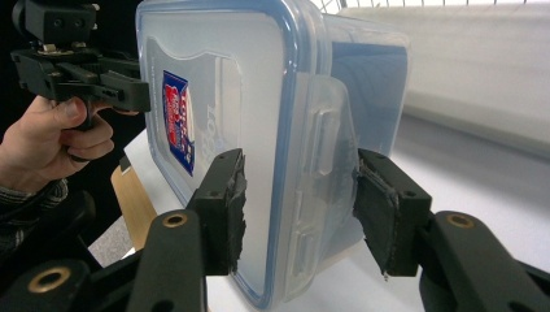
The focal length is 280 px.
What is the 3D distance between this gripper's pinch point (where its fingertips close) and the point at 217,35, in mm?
70

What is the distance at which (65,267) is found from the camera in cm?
5.5

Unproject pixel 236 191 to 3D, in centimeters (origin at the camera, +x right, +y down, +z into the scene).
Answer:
(-1.1, 1.0, 8.0)

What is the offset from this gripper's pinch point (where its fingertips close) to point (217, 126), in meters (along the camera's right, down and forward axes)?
(-0.040, -0.022, 0.042)

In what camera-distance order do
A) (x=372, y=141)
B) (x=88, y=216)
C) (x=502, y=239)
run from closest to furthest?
1. (x=372, y=141)
2. (x=502, y=239)
3. (x=88, y=216)

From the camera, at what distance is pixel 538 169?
19.0 centimetres

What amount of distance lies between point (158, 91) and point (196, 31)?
93mm

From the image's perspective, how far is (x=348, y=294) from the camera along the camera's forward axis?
198 mm

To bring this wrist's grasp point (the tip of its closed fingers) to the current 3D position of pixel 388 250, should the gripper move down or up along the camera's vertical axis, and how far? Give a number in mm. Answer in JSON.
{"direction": "down", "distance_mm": 19}

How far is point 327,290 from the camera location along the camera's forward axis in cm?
20.6

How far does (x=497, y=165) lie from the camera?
0.666 ft

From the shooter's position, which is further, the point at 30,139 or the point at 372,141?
the point at 30,139

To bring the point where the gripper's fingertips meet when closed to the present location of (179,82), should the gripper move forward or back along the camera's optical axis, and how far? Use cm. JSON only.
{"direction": "forward", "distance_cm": 7.9}

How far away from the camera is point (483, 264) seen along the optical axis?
54 millimetres

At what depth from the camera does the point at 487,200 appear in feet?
0.63

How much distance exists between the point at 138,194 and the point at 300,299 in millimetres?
314

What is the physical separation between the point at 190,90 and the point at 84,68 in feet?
0.45

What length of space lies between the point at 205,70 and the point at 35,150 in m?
0.22

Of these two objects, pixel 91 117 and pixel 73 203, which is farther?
pixel 73 203

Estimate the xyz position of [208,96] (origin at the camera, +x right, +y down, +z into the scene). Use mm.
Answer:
(-38, -33, 160)

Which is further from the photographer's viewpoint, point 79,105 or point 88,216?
point 88,216

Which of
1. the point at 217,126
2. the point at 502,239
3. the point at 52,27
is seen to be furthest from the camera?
the point at 52,27

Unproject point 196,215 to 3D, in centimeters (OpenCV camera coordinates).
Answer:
(-1.9, 1.4, 6.8)

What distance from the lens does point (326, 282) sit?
8.24 inches

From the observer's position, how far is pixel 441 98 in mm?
244

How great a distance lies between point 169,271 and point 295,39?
6.5 centimetres

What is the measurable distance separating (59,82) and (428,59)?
32.8 cm
